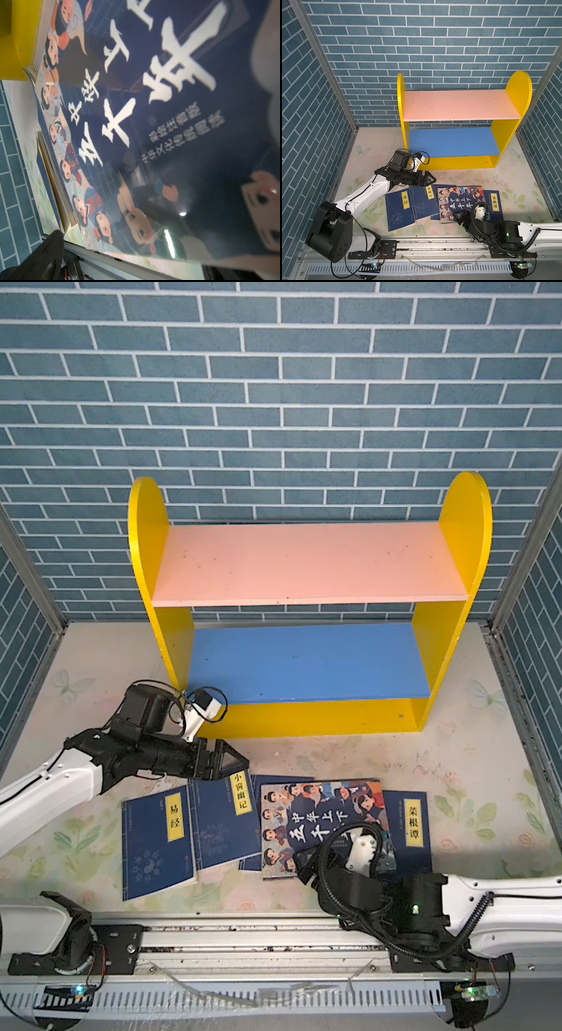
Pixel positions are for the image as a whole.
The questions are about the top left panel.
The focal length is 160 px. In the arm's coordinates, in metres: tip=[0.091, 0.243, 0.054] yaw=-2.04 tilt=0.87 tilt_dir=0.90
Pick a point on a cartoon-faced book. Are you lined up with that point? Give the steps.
Cartoon-faced book: at (142, 145)
Spot straight below the gripper: (131, 233)
Error right in the image: about 0.006 m
Error up in the image: about 0.053 m
Image right, in the arm's axes = (cos(yaw), sin(yaw)) = (cos(-2.04), sin(-2.04)) = (-0.452, -0.892)
Image up, in the arm's axes = (-sin(yaw), cos(yaw)) = (0.892, -0.452)
Move = error right * image right + error up * image up = 0.006 * (-0.452, -0.892) + 0.053 * (0.892, -0.452) = (0.045, -0.029) m
Goal = tip + move = (0.091, 0.243) + (0.045, -0.029) = (0.136, 0.214) m
Distance to move = sqrt(0.045^2 + (-0.029)^2) = 0.054 m
Lined up (within 0.02 m)? 0.054 >= 0.02, so no
